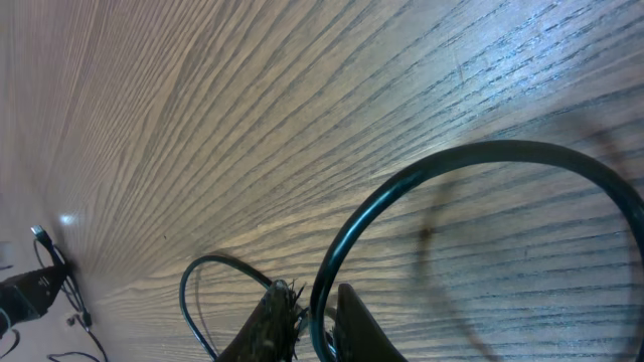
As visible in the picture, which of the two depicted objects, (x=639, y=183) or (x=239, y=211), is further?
(x=239, y=211)

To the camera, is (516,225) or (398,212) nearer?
(516,225)

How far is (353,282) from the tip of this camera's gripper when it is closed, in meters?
0.083

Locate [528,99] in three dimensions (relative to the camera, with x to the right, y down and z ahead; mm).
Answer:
(68, -26, 105)

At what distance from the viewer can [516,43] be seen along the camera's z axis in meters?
0.103

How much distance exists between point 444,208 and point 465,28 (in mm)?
67

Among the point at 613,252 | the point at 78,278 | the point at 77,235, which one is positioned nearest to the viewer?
the point at 613,252

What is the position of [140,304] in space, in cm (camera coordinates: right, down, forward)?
(-22.2, 15.5, 40.2)

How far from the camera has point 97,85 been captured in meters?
0.307

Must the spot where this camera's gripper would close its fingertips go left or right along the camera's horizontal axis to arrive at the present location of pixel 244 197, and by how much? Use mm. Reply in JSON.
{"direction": "left", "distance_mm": 49}

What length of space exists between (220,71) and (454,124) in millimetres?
137

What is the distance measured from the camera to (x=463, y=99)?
0.117m

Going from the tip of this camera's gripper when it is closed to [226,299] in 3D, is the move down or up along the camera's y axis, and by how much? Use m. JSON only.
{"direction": "down", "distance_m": 0.062}

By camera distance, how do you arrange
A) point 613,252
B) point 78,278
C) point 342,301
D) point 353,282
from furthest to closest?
point 78,278
point 353,282
point 613,252
point 342,301

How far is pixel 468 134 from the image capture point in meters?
0.119

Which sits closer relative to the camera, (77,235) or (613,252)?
(613,252)

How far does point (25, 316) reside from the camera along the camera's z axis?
0.484 meters

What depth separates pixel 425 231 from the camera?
0.140 m

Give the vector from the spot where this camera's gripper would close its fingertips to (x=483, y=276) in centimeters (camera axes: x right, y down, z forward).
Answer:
(6.6, 0.4, 3.5)

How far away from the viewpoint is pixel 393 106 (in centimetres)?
13.3

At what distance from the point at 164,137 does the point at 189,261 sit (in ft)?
0.362

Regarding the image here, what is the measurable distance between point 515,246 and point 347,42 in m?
0.104

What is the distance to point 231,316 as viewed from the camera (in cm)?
26.6

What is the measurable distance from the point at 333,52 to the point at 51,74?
0.396m

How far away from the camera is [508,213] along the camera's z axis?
0.118 m

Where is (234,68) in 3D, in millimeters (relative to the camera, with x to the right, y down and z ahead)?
(-48, -63, 185)

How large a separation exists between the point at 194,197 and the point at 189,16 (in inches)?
4.95
